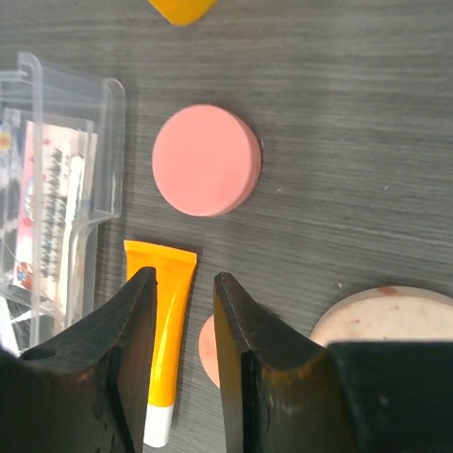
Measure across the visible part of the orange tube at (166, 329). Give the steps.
True size ≈ 9.8 cm
Opposite edges: (160, 246), (172, 413)
Size in the image = √((172 - 160)² + (413 - 246)²) = 167 px
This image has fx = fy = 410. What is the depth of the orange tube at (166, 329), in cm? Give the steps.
Distance from the camera = focal length × true size / size in the image = 410 × 9.8 / 167 = 24.1 cm
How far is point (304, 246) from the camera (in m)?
0.200
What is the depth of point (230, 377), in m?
0.084
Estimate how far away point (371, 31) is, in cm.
17.5
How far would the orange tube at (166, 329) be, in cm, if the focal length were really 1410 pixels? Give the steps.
Distance from the camera = focal length × true size / size in the image = 1410 × 9.8 / 167 = 82.7 cm
